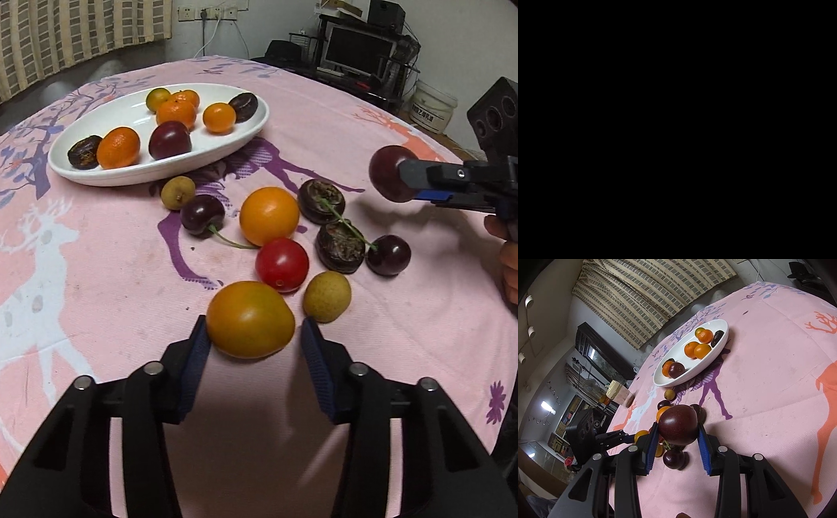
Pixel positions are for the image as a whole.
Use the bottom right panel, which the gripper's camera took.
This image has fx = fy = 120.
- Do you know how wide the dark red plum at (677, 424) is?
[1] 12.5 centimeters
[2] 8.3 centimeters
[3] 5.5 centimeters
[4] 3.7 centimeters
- [4]
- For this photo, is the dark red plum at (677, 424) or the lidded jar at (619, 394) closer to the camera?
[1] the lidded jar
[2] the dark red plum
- [2]
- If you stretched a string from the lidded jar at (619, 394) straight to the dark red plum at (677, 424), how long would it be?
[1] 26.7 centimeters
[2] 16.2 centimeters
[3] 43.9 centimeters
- [3]
